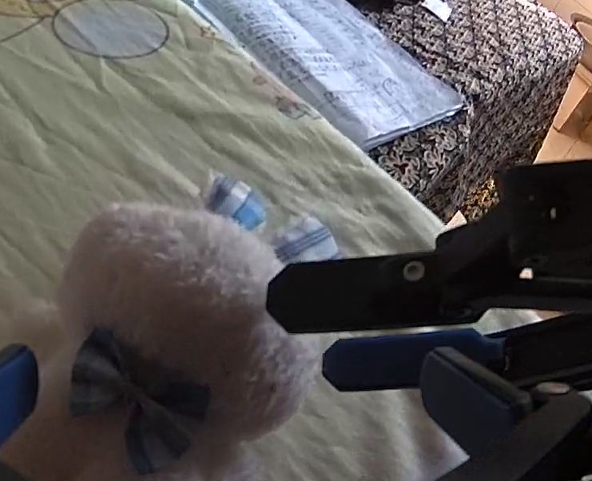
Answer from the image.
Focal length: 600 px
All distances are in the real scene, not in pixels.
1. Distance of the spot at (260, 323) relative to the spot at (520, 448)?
The 3D distance between the spot at (520, 448) and the spot at (260, 323) comes to 0.084 m.
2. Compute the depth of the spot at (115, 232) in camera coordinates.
Along the camera's viewing axis, the spot at (115, 232) is 0.153 m out.
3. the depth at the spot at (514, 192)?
In this image, the depth of the spot at (514, 192) is roughly 0.103 m.
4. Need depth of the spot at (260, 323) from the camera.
From the viewpoint of this photo, the spot at (260, 323) is 0.151 m away.
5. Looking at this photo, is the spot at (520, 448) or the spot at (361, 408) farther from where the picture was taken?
Given the spot at (520, 448) and the spot at (361, 408), the farther one from the lens is the spot at (361, 408).
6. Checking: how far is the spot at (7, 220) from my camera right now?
From the viewpoint of this photo, the spot at (7, 220) is 0.214 m away.
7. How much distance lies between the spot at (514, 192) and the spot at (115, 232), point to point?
The distance from the spot at (514, 192) to the spot at (115, 232) is 0.101 m.
